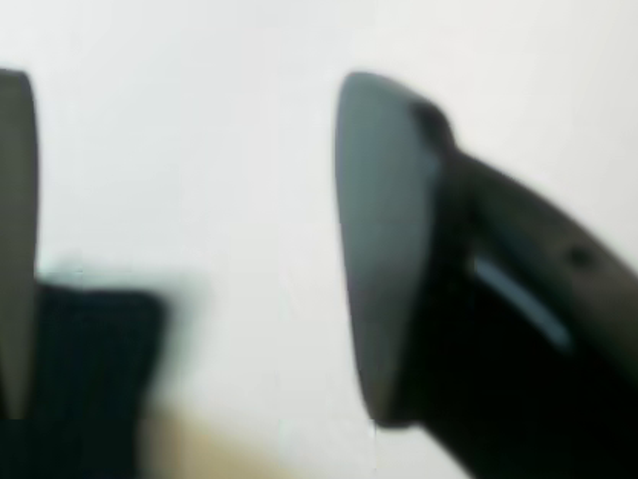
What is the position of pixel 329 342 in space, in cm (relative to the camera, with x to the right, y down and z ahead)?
(0.2, 2.9, 24.7)

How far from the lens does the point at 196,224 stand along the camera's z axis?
0.241m

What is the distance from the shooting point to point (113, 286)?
0.756ft

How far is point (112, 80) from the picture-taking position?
0.241 meters

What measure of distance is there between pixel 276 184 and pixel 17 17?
9.2 centimetres

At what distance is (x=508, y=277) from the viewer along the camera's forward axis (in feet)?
0.267

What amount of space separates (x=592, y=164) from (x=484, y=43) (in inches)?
2.03

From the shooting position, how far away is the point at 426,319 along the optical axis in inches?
3.55

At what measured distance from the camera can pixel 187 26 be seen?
0.825ft

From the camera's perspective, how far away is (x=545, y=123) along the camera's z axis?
11.08 inches

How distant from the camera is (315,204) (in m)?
0.254

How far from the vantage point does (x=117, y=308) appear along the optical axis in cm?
22.9

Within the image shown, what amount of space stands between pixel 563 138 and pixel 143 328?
0.484 ft

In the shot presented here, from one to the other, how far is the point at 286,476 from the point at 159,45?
130 millimetres

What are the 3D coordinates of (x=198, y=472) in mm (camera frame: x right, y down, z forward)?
(-33, 62, 228)

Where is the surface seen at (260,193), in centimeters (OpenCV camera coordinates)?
(-1.8, -1.4, 24.9)

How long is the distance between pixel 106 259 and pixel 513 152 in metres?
0.132

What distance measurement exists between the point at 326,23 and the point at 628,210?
11.2cm
